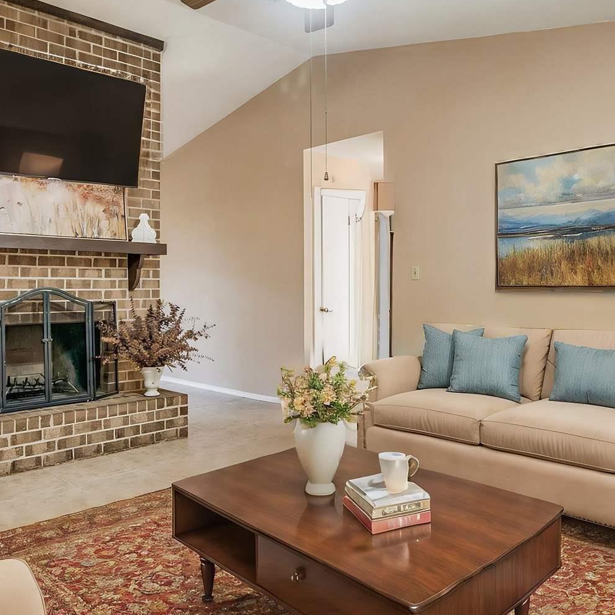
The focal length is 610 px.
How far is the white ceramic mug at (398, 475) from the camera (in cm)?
192.8
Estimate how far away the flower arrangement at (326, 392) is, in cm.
205.1
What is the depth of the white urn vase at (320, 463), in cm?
211.1
